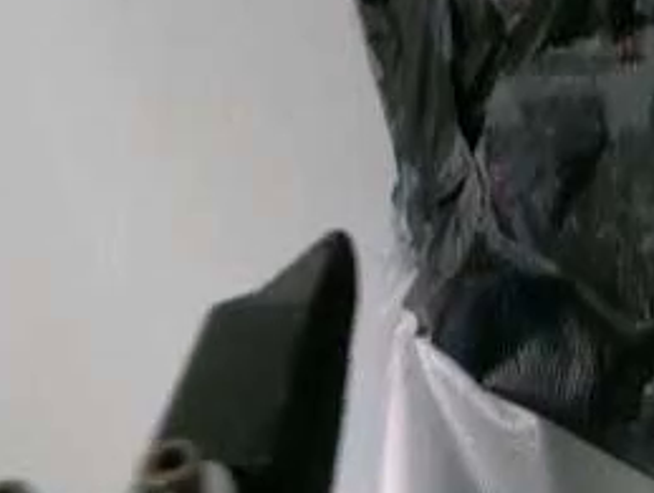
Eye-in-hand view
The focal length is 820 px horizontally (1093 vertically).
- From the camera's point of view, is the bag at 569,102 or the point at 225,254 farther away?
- the point at 225,254
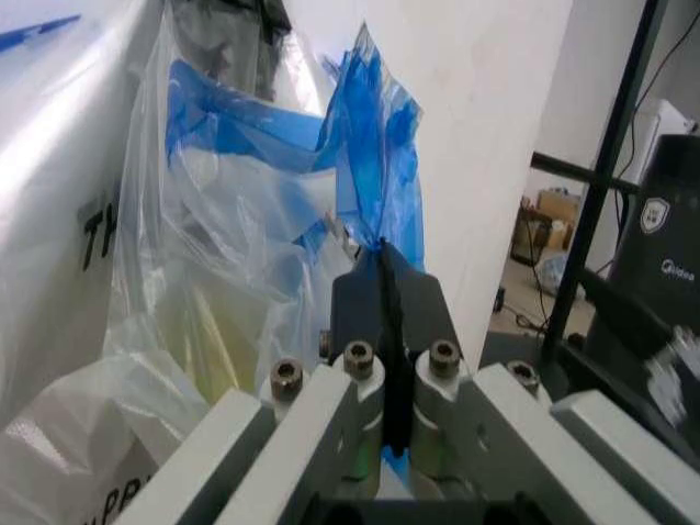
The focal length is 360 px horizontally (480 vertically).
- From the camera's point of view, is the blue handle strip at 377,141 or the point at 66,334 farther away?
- the point at 66,334
